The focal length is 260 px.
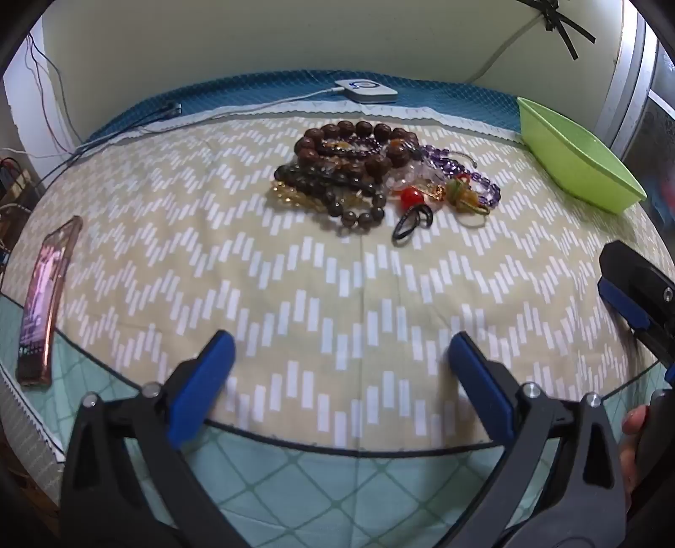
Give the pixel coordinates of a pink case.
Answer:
(43, 304)

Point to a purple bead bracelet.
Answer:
(464, 173)

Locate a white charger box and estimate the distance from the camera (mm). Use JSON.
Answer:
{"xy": [366, 91], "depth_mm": 269}

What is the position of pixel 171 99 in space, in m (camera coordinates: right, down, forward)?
(-0.313, -0.310, 0.328)

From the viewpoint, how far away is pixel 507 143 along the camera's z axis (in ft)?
0.762

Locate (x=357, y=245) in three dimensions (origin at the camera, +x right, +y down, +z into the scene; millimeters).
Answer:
(9, -12, 140)

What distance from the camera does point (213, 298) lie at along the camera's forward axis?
121mm

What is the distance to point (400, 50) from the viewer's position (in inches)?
11.98

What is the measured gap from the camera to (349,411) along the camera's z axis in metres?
0.093

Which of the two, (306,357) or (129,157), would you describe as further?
(129,157)

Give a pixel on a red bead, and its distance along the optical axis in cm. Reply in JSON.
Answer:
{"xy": [411, 197], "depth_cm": 14.8}

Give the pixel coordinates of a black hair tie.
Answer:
(411, 223)

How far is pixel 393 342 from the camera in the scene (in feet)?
0.359

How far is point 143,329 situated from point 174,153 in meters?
0.192

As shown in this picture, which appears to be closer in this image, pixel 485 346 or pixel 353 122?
pixel 485 346

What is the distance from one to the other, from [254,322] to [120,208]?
180mm

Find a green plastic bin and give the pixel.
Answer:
[578, 156]

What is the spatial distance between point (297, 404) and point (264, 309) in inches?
1.84

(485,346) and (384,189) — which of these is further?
(384,189)

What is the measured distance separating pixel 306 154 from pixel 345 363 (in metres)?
0.124

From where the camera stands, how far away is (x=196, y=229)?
147 millimetres

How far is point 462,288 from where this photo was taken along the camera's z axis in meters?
0.124

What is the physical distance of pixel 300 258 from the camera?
134mm
